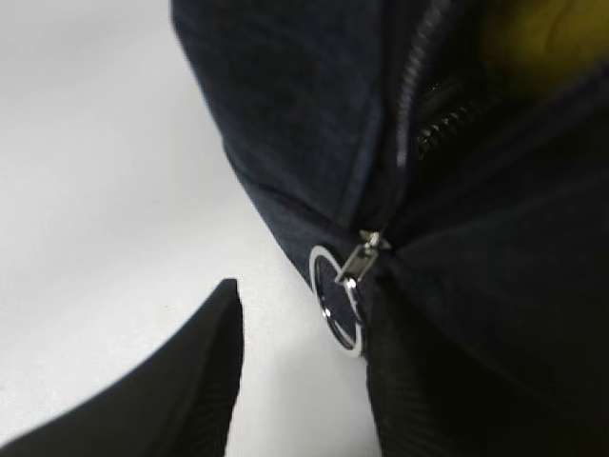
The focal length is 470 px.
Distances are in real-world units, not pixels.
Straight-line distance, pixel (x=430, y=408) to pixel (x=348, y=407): 11.9 cm.
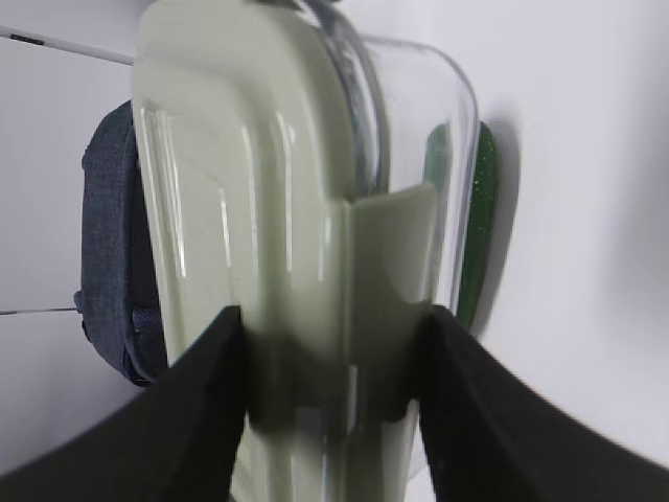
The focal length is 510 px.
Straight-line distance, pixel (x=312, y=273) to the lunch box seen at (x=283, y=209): 1.3 cm.
